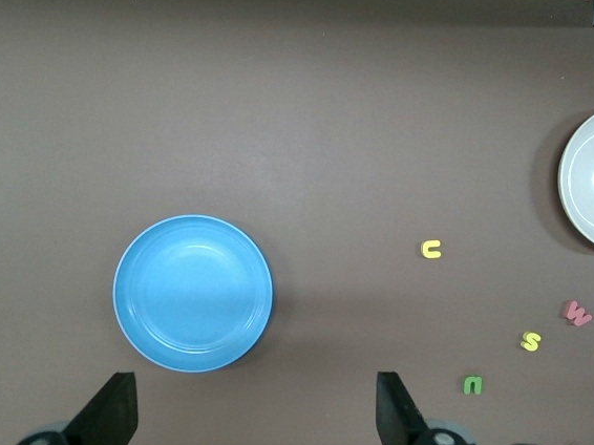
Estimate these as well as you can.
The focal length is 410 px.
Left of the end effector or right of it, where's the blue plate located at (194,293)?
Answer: left
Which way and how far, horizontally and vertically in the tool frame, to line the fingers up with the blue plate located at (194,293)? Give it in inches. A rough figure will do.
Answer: left by 4, down by 2
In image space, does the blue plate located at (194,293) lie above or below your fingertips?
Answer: above
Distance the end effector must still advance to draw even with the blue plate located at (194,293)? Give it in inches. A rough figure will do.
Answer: 14
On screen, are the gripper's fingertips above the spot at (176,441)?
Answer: yes
